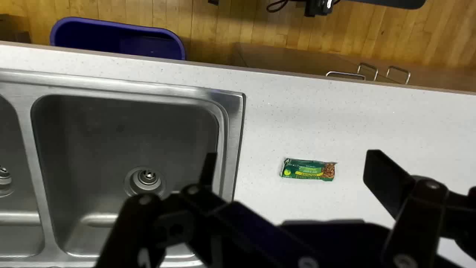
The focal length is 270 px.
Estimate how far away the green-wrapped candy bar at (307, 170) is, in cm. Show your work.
Real size ≈ 4.2 cm
Endpoints: (307, 178), (309, 160)
Size in the image = √((309 − 307)² + (178 − 160)²) = 18 px
Distance from the camera = focal length × real size ÷ size in the image = 270 × 4.2 ÷ 18 = 63.0 cm
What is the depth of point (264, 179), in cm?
62.6
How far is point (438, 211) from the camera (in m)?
0.090
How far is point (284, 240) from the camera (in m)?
0.078
